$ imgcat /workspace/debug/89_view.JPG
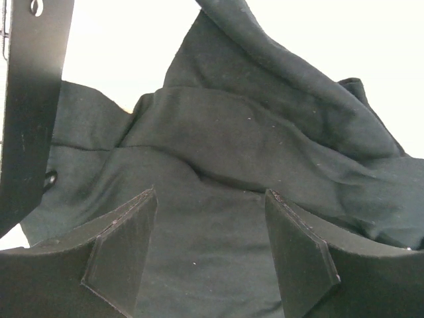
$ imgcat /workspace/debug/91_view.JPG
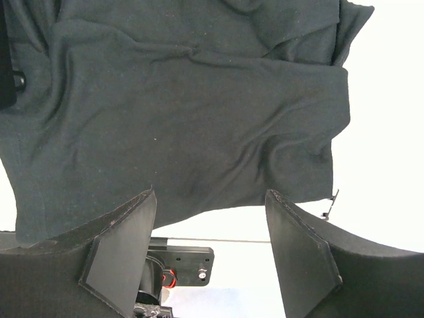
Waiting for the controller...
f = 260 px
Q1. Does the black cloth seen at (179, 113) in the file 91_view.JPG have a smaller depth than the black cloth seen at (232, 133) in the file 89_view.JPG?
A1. no

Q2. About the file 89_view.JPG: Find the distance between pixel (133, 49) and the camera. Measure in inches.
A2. 7.0

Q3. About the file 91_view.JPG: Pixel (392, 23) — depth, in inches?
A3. 9.9

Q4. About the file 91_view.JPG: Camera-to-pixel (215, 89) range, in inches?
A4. 9.8

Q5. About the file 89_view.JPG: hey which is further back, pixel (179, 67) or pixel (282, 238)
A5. pixel (179, 67)

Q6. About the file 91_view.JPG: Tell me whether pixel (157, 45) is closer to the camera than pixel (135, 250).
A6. no

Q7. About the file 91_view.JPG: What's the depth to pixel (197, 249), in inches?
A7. 14.0

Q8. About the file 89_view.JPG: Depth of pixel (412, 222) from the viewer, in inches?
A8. 6.6

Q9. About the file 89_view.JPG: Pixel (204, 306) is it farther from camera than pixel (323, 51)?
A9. yes

